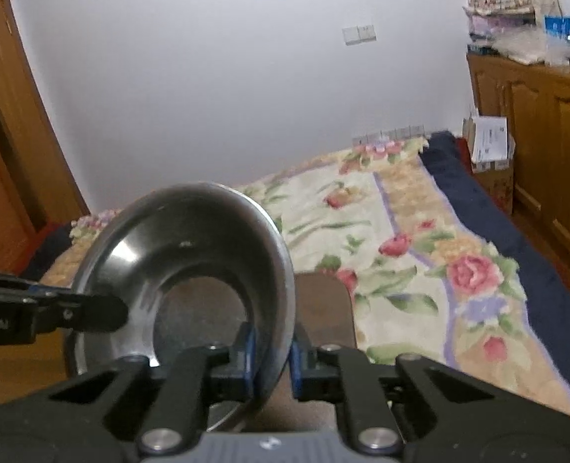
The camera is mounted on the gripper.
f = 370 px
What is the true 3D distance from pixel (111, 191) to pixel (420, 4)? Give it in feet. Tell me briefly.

Measured point to point, pixel (111, 191) and pixel (420, 4) are 7.3 ft apart.

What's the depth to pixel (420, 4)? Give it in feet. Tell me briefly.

Pixel (420, 4) lies at roughly 5.3 ft from the camera.

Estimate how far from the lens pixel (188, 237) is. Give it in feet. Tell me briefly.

The estimated depth of pixel (188, 237) from the camera is 0.6 ft.

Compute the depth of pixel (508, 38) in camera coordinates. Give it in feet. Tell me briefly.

The depth of pixel (508, 38) is 4.2 ft.

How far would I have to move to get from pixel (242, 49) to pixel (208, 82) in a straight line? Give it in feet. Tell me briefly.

The Euclidean distance from pixel (242, 49) to pixel (208, 82) measures 0.9 ft.

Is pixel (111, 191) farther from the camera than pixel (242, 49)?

Yes.

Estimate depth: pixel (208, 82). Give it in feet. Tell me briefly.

Pixel (208, 82) appears at a camera distance of 6.3 ft.

